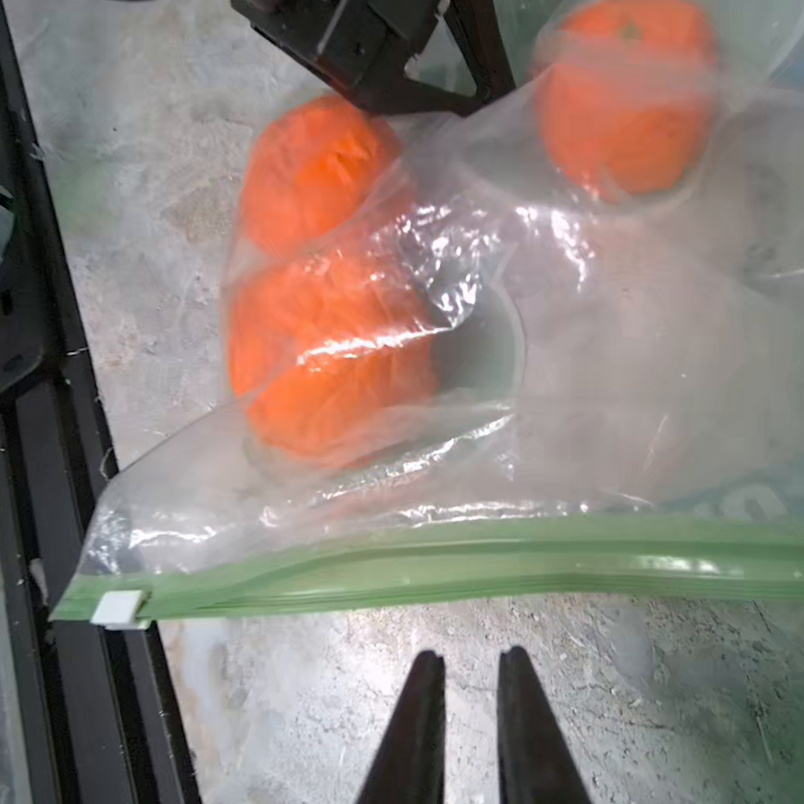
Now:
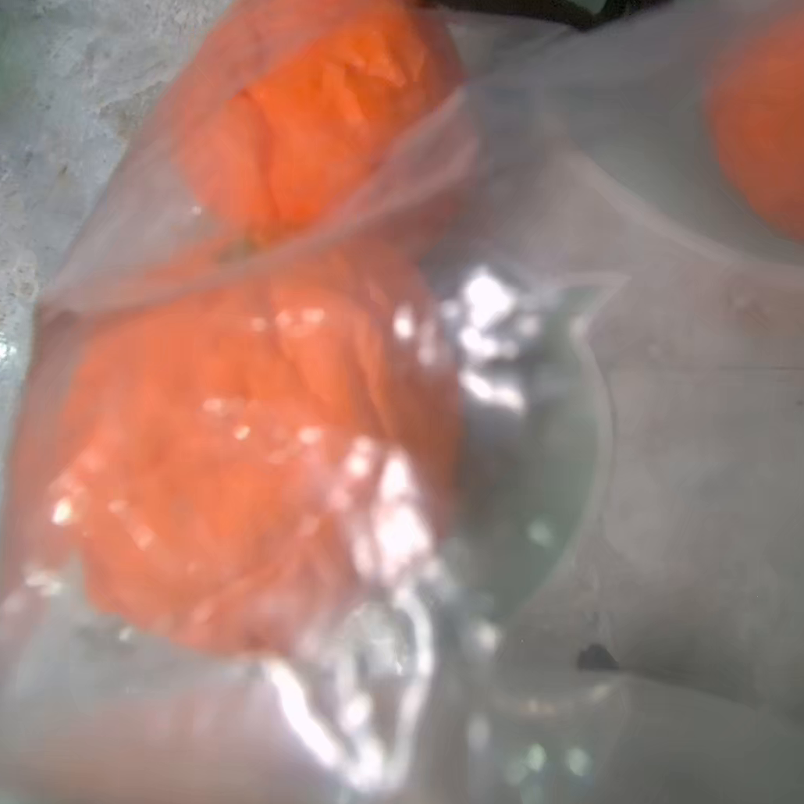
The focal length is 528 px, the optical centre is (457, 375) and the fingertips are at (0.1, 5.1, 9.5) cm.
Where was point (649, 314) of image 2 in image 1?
[533, 262]
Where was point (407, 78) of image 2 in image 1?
[369, 155]
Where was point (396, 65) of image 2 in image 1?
[363, 149]
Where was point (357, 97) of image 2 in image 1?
[346, 169]
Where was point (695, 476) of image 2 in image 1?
[573, 345]
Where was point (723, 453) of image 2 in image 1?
[587, 328]
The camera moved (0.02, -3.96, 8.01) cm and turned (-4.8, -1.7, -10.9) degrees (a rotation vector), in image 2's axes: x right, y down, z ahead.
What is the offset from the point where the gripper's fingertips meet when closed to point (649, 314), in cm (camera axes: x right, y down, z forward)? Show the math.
In image 1: (533, 262)
Lens distortion: small, but non-square pixels can throw off triangulation
Depth: about 12.5 cm
Right of the camera = (x - centre x) * depth / focal length = (649 - 457) * 12.5 / 528 = 4.5 cm
Down from the camera = (y - centre y) * depth / focal length = (314 - 375) * 12.5 / 528 = -1.4 cm
Offset = (right, down, depth) - fingertips = (4.5, -1.4, 12.5) - (0.1, 5.1, 9.5) = (4.4, -6.5, 3.0) cm
Would the fingertips close on that exact spot? no
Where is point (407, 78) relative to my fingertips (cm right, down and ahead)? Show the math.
In image 1: (369, 155)
Lens distortion: small, but non-square pixels can throw off triangulation
Depth: about 9.8 cm
Right of the camera: about -0.9 cm
Down from the camera: about -5.1 cm
Offset = (right, down, depth) - fingertips = (-0.9, -5.1, 9.8) - (0.1, 5.1, 9.5) = (-1.0, -10.2, 0.3) cm
Would the fingertips close on that exact spot? no
